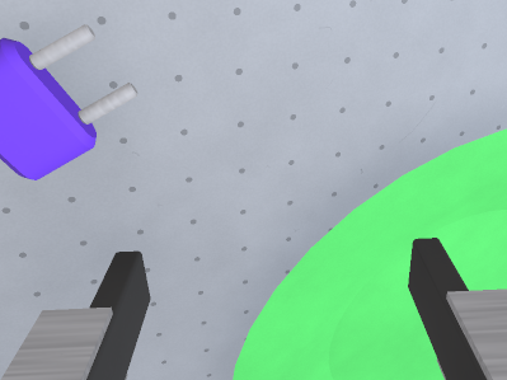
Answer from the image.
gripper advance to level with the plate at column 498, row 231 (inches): 2.3
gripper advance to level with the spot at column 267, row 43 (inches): 0.6
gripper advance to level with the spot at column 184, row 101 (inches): 0.4
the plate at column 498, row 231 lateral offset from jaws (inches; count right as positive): 4.4
